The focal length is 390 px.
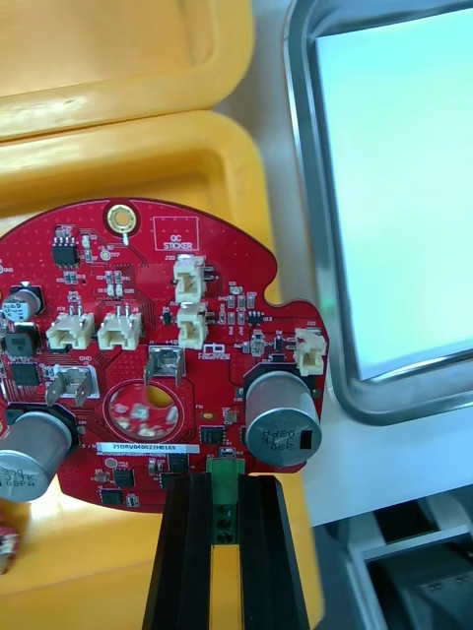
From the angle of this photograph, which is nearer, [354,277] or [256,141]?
[256,141]

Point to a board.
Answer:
[148, 363]

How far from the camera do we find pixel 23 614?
0.27 m

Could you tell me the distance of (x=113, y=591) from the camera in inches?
10.74

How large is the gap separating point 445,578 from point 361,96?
56.1 cm

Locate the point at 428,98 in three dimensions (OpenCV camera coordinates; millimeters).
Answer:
(118, -122, 225)

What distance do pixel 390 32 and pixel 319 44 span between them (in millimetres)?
42

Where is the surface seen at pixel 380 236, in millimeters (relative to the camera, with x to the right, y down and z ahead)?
(97, -43, 243)

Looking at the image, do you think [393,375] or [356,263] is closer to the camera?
[356,263]

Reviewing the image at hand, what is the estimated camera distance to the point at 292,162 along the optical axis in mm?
227

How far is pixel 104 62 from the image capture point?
20.2cm

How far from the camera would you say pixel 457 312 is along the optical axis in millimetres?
264

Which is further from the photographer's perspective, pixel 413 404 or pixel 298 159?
pixel 413 404

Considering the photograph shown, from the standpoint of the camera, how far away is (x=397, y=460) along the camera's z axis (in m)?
0.29

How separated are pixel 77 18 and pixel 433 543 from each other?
2.297 feet

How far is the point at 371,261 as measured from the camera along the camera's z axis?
0.25 meters

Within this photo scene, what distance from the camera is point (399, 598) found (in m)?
0.48

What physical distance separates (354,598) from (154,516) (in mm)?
406
